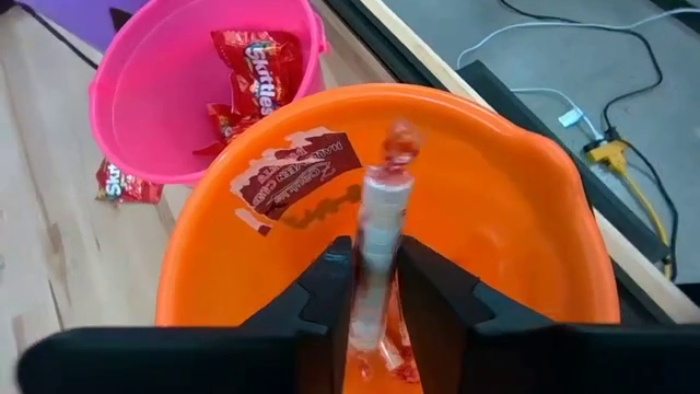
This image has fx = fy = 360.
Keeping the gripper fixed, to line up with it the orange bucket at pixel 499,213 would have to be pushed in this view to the left.
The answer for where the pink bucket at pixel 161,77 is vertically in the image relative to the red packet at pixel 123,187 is up.
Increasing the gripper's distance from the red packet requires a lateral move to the right.
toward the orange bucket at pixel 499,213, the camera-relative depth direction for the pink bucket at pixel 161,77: closer
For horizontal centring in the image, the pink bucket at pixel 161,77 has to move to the right.
